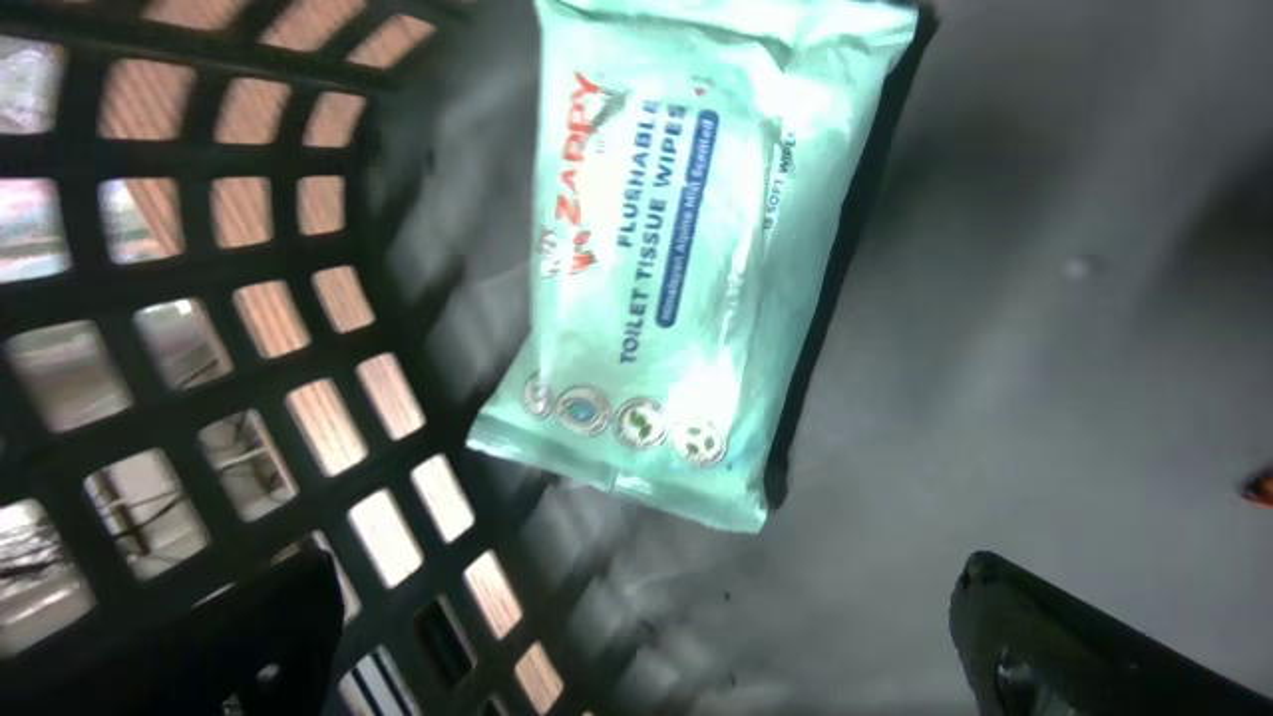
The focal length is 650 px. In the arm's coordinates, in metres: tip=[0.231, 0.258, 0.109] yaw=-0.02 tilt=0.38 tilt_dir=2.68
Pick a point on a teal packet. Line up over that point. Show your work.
Teal packet: pixel (709, 96)
Spot straight below the gripper: (735, 421)
Gap right in the picture ≈ -0.008 m
Gap up in the picture ≈ 0.074 m
Picture right, in the arm's axes = (cos(yaw), sin(yaw)) = (cos(-0.02), sin(-0.02)) = (1.000, -0.020)
Picture up, in the arm's axes = (-sin(yaw), cos(yaw)) = (0.020, 1.000)
Move = gap right * picture right + gap up * picture up = -0.008 * (1.000, -0.020) + 0.074 * (0.020, 1.000) = (-0.007, 0.074) m
Target = tip + move = (0.231, 0.258) + (-0.007, 0.074) = (0.224, 0.332) m
Distance to move = sqrt((-0.007)^2 + 0.074^2) = 0.074 m
Lined up to begin with (within 0.02 m)? 0.074 >= 0.02, so no
